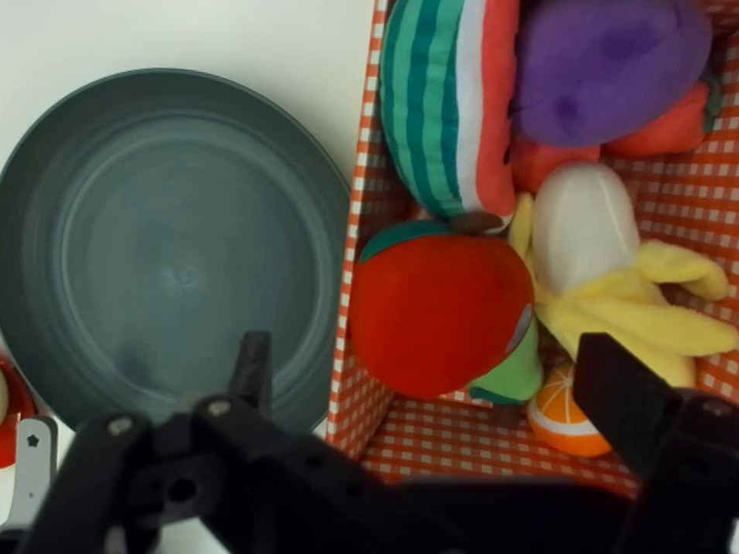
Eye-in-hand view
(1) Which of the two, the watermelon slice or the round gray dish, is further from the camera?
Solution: round gray dish
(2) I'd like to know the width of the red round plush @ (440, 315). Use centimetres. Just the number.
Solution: 8
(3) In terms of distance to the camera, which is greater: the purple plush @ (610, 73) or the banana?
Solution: banana
